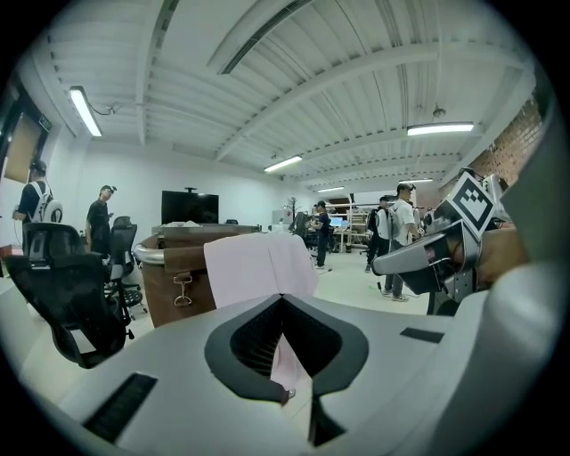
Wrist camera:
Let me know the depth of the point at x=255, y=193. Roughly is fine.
Looks like 412cm.
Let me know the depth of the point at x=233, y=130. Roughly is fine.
Looks like 223cm.
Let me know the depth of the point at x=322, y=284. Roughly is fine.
Looks like 221cm.
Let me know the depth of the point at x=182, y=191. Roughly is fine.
Looks like 261cm.
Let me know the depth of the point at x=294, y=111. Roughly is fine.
Looks like 181cm.
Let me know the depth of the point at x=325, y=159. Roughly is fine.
Looks like 358cm.
